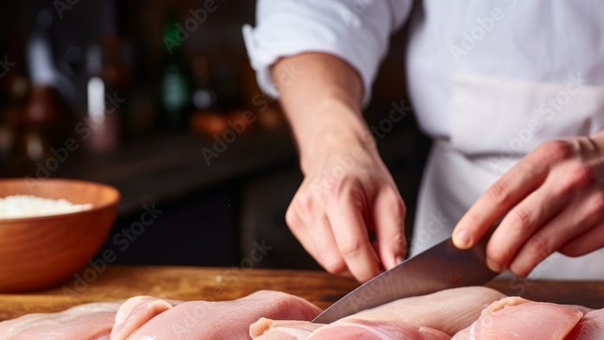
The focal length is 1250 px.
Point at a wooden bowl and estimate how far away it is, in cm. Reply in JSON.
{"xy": [2, 237], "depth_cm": 99.3}
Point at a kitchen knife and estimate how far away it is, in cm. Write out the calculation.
Position in the image: (416, 279)
Endpoints: (314, 318), (485, 256)
Apparent span = sqrt((485 - 314)**2 + (318 - 256)**2) = 182 px
Real span ~ 13.6 cm
Distance from the camera = focal length * real span / apparent span = 1250 * 13.6 / 182 = 93.4 cm
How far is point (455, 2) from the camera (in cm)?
112.8
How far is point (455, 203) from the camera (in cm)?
119.5
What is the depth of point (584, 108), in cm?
108.2
